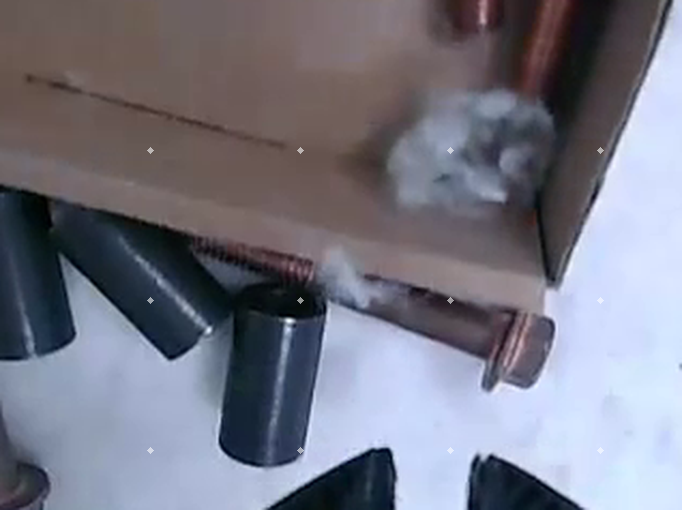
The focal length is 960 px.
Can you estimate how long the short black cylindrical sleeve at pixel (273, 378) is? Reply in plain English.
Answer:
I make the short black cylindrical sleeve at pixel (273, 378) about 1.4 inches.
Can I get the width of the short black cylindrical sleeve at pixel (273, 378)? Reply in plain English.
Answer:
Somewhere near 0.6 inches.
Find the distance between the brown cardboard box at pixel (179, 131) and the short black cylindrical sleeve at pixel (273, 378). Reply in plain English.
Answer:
roughly 1.9 inches
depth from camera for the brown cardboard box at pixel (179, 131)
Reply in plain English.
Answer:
Roughly 6.7 inches.
